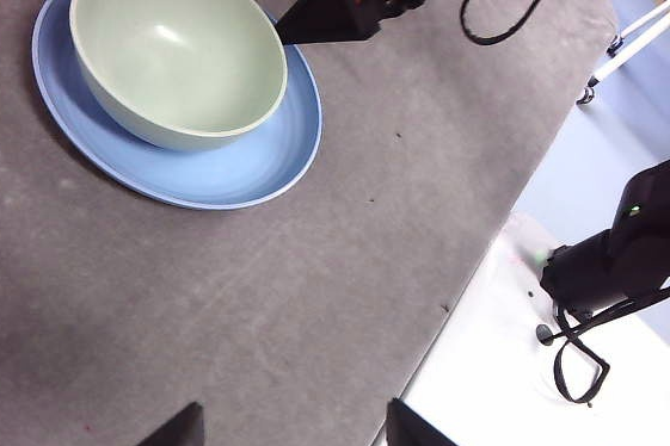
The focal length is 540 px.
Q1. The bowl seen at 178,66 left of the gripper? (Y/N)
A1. Y

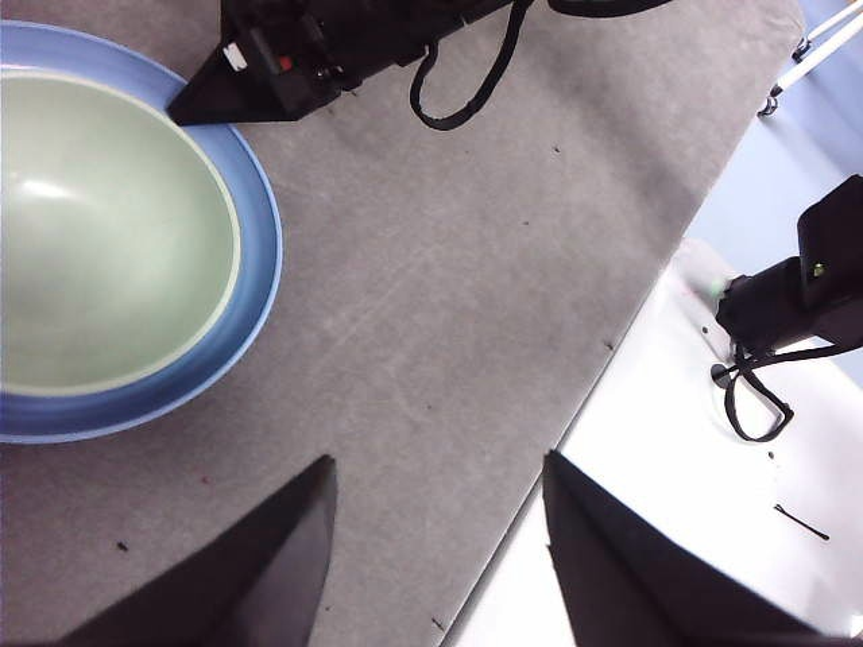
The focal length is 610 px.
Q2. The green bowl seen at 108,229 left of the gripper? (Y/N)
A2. Y

